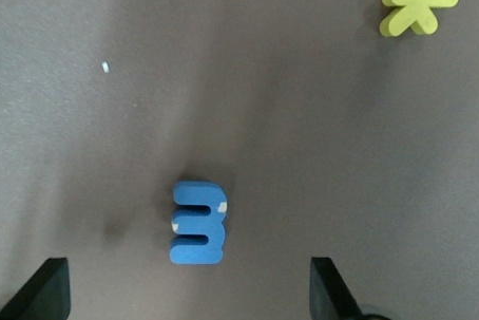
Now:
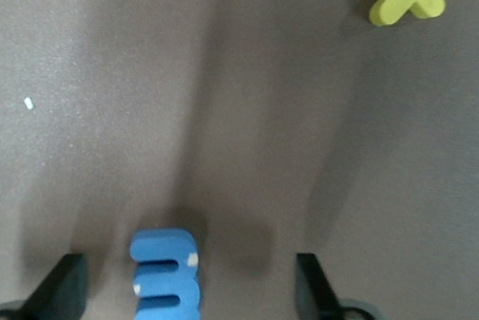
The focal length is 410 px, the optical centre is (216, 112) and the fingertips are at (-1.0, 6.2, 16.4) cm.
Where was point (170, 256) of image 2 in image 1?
[205, 203]
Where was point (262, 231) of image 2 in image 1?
[279, 191]
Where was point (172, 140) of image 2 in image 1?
[216, 111]
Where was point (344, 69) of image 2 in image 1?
[355, 67]
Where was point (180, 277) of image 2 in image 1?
[211, 220]
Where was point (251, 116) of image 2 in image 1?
[280, 97]
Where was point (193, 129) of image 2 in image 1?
[233, 103]
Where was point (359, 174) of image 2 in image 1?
[358, 153]
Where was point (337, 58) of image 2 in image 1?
[351, 58]
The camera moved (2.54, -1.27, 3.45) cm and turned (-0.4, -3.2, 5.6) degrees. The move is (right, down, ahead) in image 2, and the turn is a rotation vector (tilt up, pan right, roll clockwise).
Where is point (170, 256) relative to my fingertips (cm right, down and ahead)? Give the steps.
In image 1: (205, 203)
Lens distortion: small
Without the rotation = (205, 203) rotated by (0.4, 3.2, -5.6) degrees = (237, 200)
Shift in x = 237 - 170 = 67 px
Pixels from centre = 237 - 216 = 21 px
Depth = (focal length * move right - pixels from centre * move ahead) / shift = (410 * 2.54 - 21 * 3.45) / 67 = (1041.4 - 72.45) / 67 = 968.95 / 67 = 14.5 cm
Right of the camera = (x - centre x) * depth / focal length = (170 - 216) * 14.5 / 410 = -1.6 cm
Down from the camera = (y - centre y) * depth / focal length = (256 - 112) * 14.5 / 410 = 5.1 cm
Offset = (right, down, depth) - fingertips = (-1.6, 5.1, 14.5) - (-1.0, 6.2, 16.4) = (-0.6, -1.1, -1.9) cm
Between the fingers? maybe
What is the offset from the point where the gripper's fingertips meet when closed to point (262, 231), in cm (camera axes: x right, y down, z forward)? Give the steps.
In image 1: (279, 191)
Lens distortion: small
Without the rotation = (279, 191) rotated by (0.4, 3.2, -5.6) degrees = (310, 181)
Shift in y = 181 - 231 = -50 px
Pixels from centre = 181 - 112 = 69 px
Depth = (focal length * move down - pixels from centre * move ahead) / shift = (410 * (-1.27) - 69 * 3.45) / (-50) = (-520.7 - 238.05) / (-50) = -758.75 / (-50) = 15.2 cm
Right of the camera = (x - centre x) * depth / focal length = (262 - 216) * 15.2 / 410 = 1.7 cm
Down from the camera = (y - centre y) * depth / focal length = (231 - 112) * 15.2 / 410 = 4.4 cm
Offset = (right, down, depth) - fingertips = (1.7, 4.4, 15.2) - (-1.0, 6.2, 16.4) = (2.7, -1.8, -1.2) cm
Between the fingers? no
